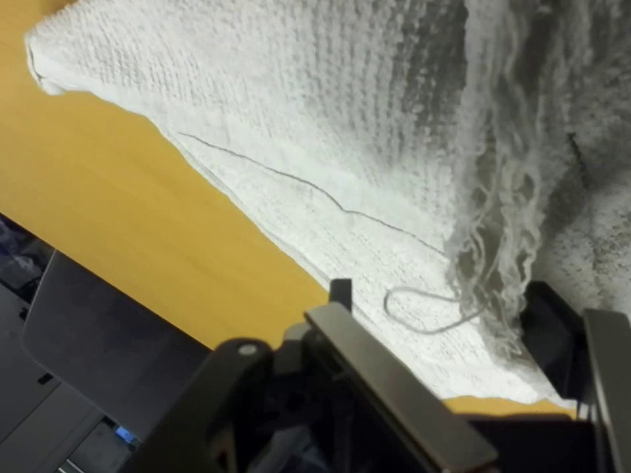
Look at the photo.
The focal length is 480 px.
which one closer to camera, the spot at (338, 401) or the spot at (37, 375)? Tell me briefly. The spot at (338, 401).
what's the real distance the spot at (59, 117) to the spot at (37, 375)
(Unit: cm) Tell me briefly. Close to 488.2 centimetres.
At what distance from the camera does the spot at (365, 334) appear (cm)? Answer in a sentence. I'd estimate 11.6 centimetres.
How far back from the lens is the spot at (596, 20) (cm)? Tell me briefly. Somewhere near 13.0 centimetres.
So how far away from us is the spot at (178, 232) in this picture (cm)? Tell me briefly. Maybe 46.2 centimetres.
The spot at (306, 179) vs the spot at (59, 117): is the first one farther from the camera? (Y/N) N.
